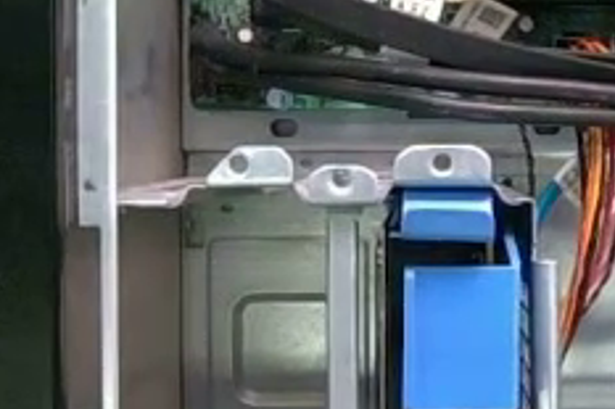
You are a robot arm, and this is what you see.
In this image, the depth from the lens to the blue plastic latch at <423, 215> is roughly 18.3 centimeters.
